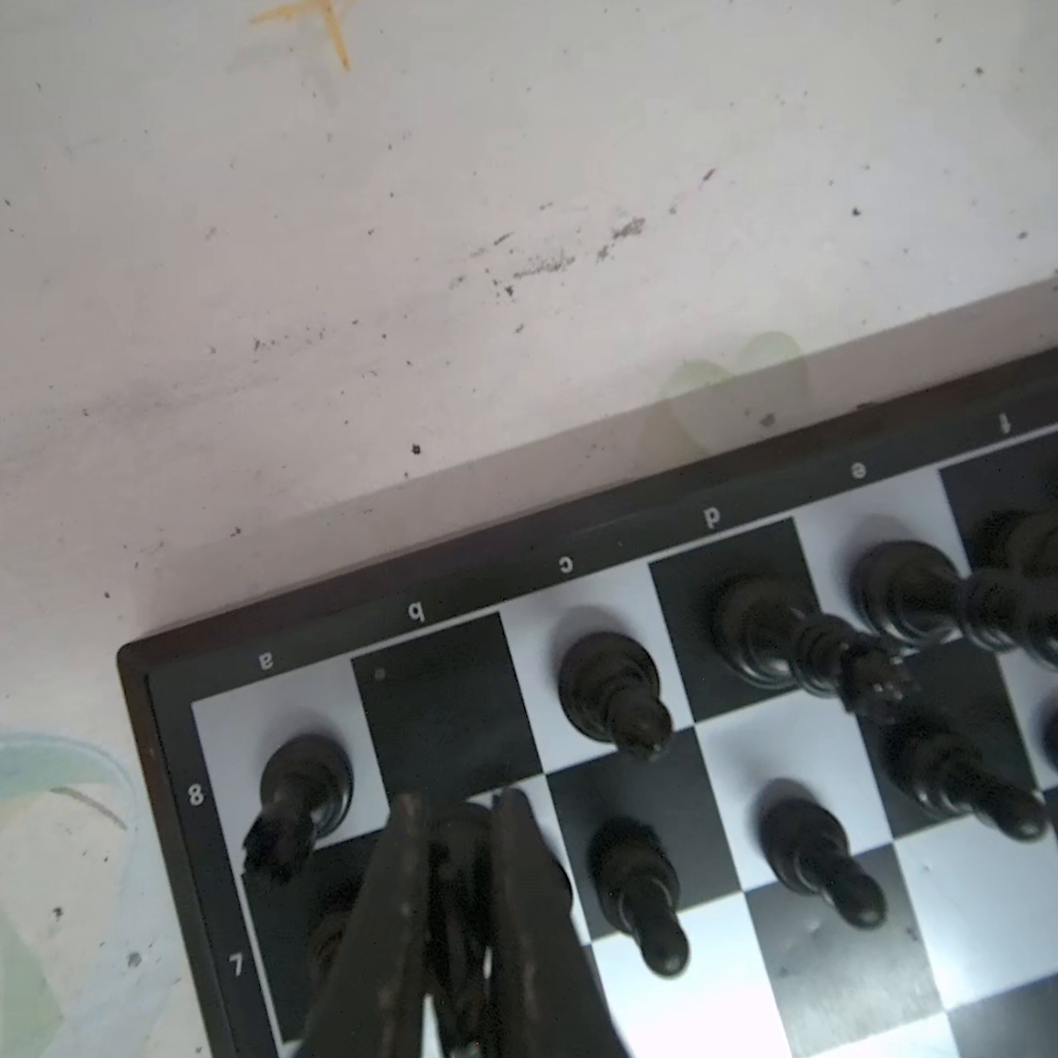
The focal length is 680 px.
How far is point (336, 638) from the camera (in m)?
0.14
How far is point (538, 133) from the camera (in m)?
0.16
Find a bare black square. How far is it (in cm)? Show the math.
Pixel: (442, 701)
Endpoints: (373, 739), (520, 694)
Size in the image = sqrt((520 - 373)**2 + (739 - 694)**2) = 154 px
Physical size ~ 3.1 cm
Distance = focal length * physical size / size in the image = 680 * 3.1 / 154 = 13.7 cm
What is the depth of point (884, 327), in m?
0.16
